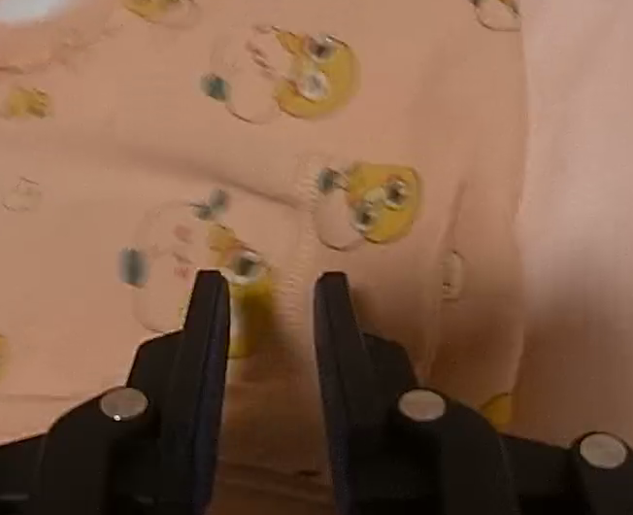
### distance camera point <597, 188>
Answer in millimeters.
I'd say 141 millimeters.

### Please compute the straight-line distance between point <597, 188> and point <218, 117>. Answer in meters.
I get 0.111 meters.

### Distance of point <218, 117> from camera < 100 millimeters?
No.

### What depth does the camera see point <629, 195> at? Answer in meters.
It's 0.137 meters away.

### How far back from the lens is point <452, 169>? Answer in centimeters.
About 15.2 centimeters from the camera.

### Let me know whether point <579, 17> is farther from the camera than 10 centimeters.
Yes.

